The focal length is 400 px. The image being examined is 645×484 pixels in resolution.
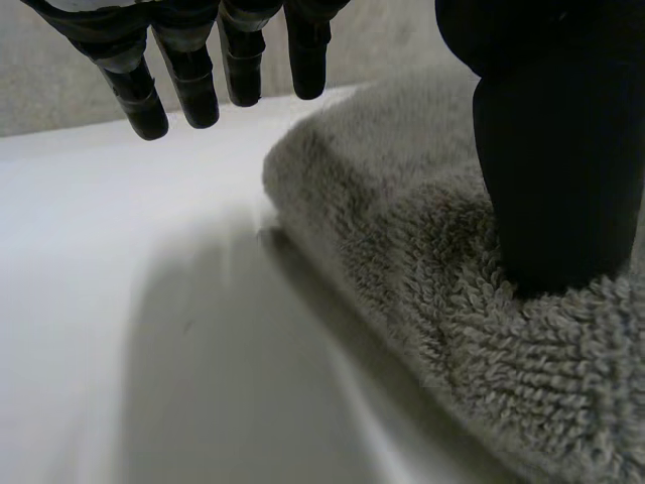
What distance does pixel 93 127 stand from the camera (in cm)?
55.7

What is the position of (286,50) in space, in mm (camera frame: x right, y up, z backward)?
(-57, 301, -608)

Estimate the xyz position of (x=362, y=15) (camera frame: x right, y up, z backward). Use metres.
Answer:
(0.061, 0.360, -0.615)

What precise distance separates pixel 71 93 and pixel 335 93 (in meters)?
0.38

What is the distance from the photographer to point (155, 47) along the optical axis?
1.819ft

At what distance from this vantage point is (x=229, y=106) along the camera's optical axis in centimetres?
57.9

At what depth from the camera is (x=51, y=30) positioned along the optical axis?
0.51 metres

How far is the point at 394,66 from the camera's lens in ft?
2.19

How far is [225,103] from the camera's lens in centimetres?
60.3

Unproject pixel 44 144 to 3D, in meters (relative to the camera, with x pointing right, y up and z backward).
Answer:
(-0.348, 0.126, -0.490)

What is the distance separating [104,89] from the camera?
56.2 cm

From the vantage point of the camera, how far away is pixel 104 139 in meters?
0.49

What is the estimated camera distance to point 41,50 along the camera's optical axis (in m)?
0.52
